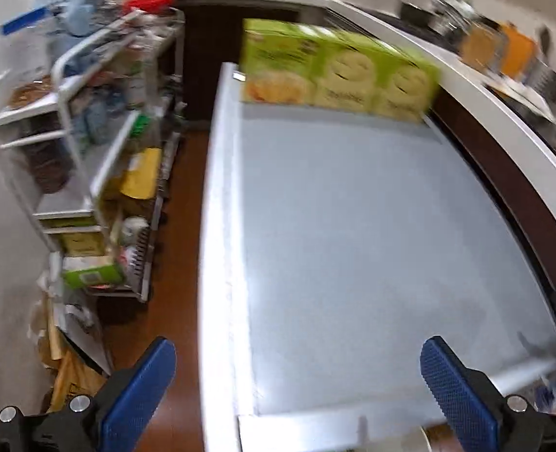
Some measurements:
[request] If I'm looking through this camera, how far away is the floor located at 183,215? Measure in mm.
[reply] Approx. 1199 millimeters.
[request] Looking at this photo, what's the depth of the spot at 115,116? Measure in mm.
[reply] Approx. 769 millimeters.
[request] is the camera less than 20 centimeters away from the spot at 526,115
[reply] No.
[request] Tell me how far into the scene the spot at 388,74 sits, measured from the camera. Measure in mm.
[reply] Approx. 396 millimeters.
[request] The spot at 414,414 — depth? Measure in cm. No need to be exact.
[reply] Approx. 16 centimeters.
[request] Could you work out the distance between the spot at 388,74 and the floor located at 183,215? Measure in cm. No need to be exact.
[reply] Approx. 99 centimeters.
